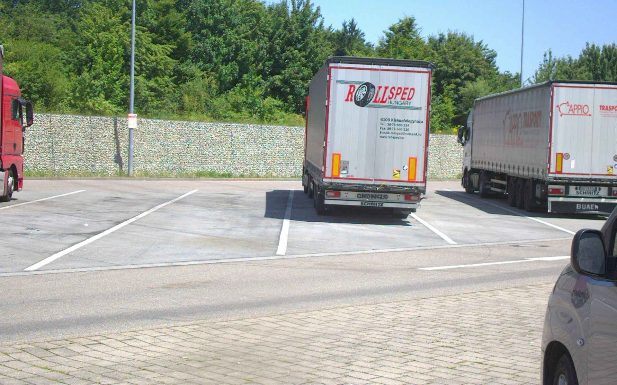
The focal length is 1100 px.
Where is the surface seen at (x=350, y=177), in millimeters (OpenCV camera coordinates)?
(1067, -256, 26697)

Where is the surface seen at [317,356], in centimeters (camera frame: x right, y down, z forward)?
(8, 122, 804)

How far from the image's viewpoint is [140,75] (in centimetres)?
5226

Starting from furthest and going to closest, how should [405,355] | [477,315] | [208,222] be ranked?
1. [208,222]
2. [477,315]
3. [405,355]

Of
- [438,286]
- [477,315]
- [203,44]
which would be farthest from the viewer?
[203,44]

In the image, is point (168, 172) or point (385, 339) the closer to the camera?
point (385, 339)

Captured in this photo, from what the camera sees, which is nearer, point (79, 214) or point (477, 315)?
point (477, 315)

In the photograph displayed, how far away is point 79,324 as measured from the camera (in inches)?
397

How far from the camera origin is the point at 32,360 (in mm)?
7622

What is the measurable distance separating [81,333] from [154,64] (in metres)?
44.2

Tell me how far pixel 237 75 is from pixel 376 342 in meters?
48.6

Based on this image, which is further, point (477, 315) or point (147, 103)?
point (147, 103)

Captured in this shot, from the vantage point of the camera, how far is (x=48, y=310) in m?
11.1

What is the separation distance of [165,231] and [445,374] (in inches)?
599

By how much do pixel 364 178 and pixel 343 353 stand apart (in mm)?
18589

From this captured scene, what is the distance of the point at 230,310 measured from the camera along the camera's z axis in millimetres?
11277

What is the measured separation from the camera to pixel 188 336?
8.72 meters

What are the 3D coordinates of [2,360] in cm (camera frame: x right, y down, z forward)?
(-207, 117, 752)

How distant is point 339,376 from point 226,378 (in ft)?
2.51

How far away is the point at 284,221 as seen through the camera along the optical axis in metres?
26.4

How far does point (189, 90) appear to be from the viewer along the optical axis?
2164 inches

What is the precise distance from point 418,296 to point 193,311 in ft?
9.66

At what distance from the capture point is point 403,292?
13.1m
